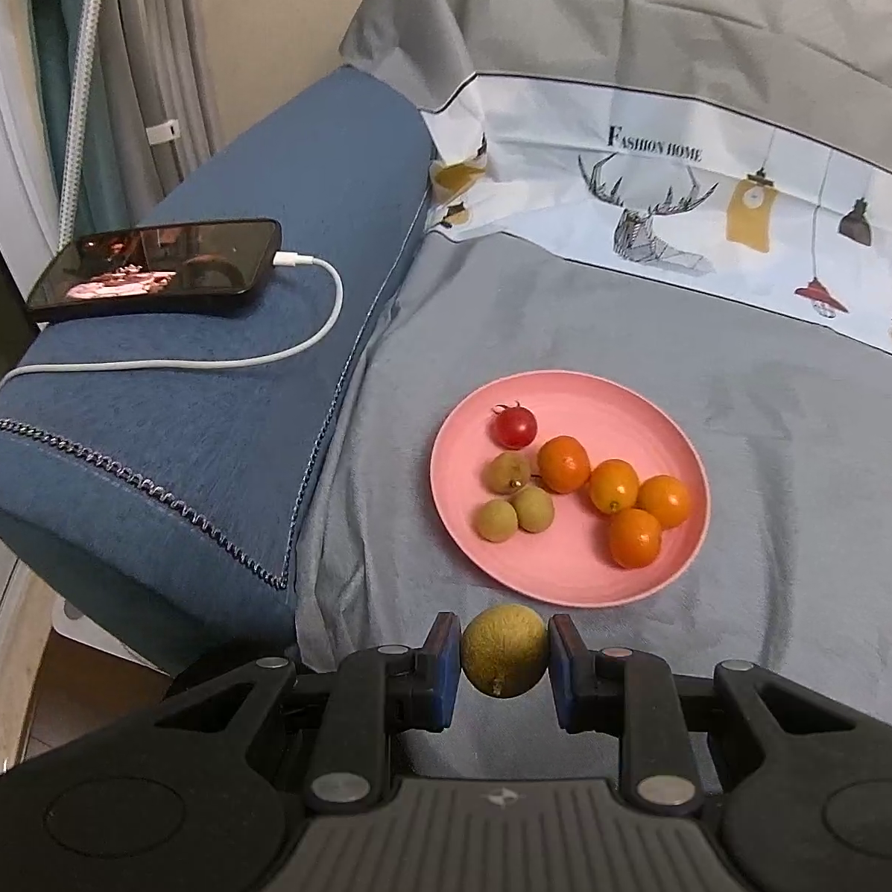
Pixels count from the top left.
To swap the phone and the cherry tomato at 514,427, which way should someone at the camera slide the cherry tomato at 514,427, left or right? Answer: left
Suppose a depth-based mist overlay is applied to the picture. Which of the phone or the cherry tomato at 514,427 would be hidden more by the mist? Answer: the cherry tomato
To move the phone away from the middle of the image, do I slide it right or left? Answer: left
